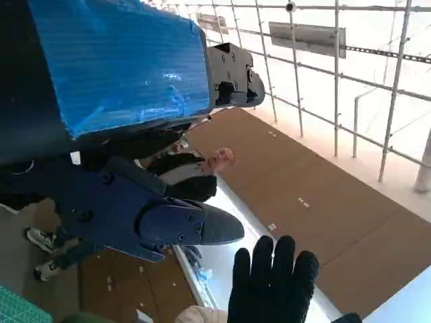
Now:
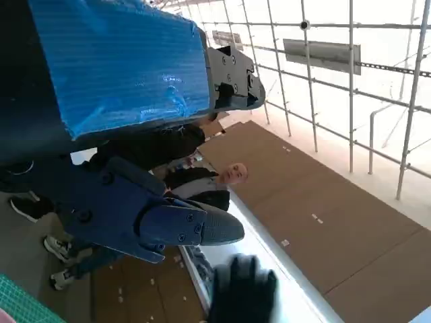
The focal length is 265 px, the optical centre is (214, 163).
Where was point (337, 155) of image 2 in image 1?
[322, 140]
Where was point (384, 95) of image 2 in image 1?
[369, 78]
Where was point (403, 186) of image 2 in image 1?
[385, 168]
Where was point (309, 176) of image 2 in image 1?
[295, 161]
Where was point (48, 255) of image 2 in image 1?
[32, 247]
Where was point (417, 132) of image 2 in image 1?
[399, 116]
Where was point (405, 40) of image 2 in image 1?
[389, 22]
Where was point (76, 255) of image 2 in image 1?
[62, 245]
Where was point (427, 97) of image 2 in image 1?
[409, 80]
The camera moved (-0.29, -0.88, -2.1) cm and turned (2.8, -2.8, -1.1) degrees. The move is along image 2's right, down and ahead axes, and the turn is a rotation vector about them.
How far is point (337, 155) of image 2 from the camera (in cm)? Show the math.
In image 1: (322, 140)
Lens distortion: small
Corrected for the turn = (322, 140) rotated by (-2.8, 2.8, 1.1) degrees = (337, 155)
Parallax in x = 337 − 337 = 0 px, too small to triangulate
Estimated depth ≈ 332.5 cm
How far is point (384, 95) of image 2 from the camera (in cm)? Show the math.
In image 1: (369, 78)
Lens distortion: small
Corrected for the turn = (369, 78) rotated by (-2.8, 2.8, 1.1) degrees = (386, 93)
Parallax in x = 386 − 384 = 2 px, too small to triangulate
Estimated depth ≈ 268.2 cm
